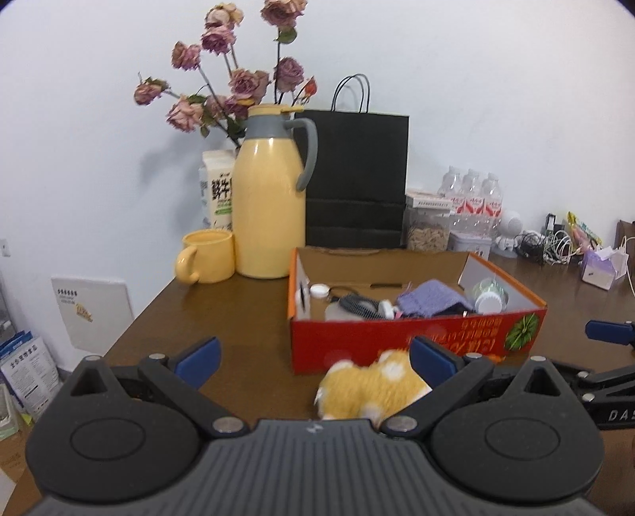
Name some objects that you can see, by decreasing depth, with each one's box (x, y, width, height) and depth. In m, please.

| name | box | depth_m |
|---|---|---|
| clear plastic bottle | [437, 166, 28, 65] | 0.710 |
| clear plastic bottle | [461, 169, 25, 65] | 0.700 |
| clear plastic bottle | [481, 173, 22, 62] | 0.697 |
| clear food jar | [404, 206, 46, 46] | 0.641 |
| black paper bag | [296, 76, 113, 172] | 0.632 |
| pink dried flower | [204, 94, 23, 27] | 0.550 |
| yellow mug | [175, 229, 60, 55] | 0.494 |
| pink dried flower | [225, 96, 24, 23] | 0.493 |
| yellow thermos jug | [232, 104, 86, 175] | 0.482 |
| pink dried flower | [134, 75, 35, 30] | 0.477 |
| pink dried flower | [274, 57, 30, 35] | 0.473 |
| pink dried flower | [167, 96, 36, 36] | 0.459 |
| pink dried flower | [229, 68, 40, 36] | 0.455 |
| pink dried flower | [172, 41, 29, 29] | 0.445 |
| purple cloth | [397, 279, 76, 39] | 0.390 |
| pink dried flower | [202, 25, 34, 30] | 0.388 |
| red cardboard box | [288, 247, 259, 127] | 0.283 |
| yellow plush toy | [315, 350, 116, 77] | 0.212 |

